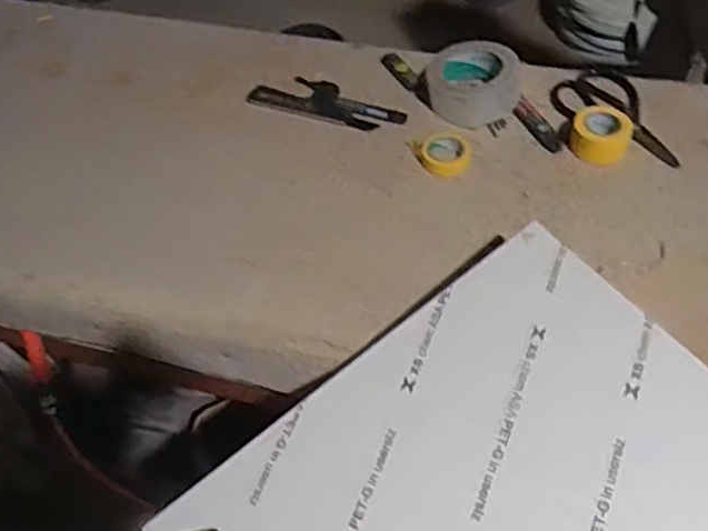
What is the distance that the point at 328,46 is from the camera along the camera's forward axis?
93.7 cm

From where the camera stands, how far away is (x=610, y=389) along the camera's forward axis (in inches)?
21.81

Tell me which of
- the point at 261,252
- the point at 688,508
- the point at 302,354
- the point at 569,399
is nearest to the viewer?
the point at 688,508

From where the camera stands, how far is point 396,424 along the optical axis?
1.911 feet

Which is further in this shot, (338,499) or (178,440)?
(178,440)

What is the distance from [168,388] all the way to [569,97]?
833 millimetres

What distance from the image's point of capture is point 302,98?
0.90m

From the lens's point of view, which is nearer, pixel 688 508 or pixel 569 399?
pixel 688 508

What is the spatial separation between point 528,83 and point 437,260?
0.968 ft

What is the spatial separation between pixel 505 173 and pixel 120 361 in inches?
29.31

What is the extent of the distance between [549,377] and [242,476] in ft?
0.90

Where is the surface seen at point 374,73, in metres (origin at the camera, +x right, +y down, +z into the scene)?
(0.027, -0.259, 0.922)

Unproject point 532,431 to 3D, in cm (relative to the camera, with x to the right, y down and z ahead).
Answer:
(14.6, 13.6, 55.3)

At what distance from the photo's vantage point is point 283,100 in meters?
0.90

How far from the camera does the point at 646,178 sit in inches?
30.22

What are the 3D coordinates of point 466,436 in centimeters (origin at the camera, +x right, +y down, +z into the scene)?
(9.3, 14.1, 56.3)

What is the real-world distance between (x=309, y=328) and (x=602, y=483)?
1.016 feet

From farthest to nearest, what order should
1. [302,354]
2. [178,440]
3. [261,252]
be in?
[178,440]
[261,252]
[302,354]

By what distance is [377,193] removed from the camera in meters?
0.79

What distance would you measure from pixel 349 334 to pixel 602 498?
278 mm

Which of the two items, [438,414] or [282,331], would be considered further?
[282,331]

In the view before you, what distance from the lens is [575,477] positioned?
527 mm

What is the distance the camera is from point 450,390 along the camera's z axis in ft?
1.92
